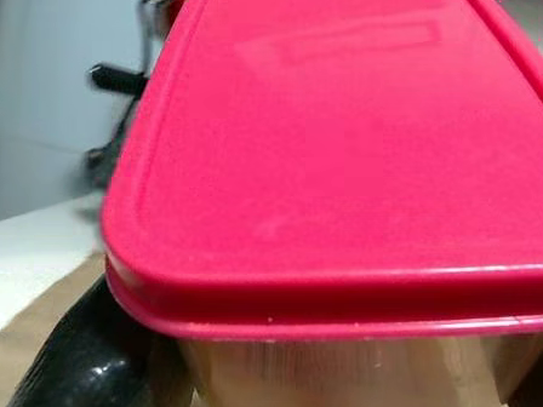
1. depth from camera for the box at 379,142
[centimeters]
6.2 cm
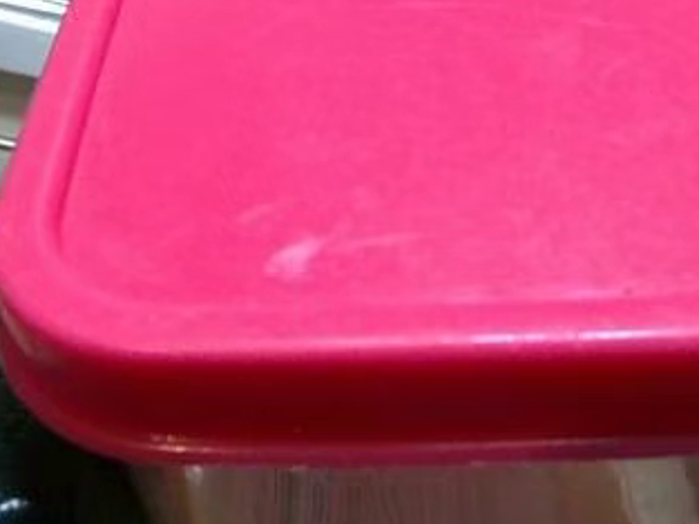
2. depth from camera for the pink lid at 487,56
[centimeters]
6.1 cm
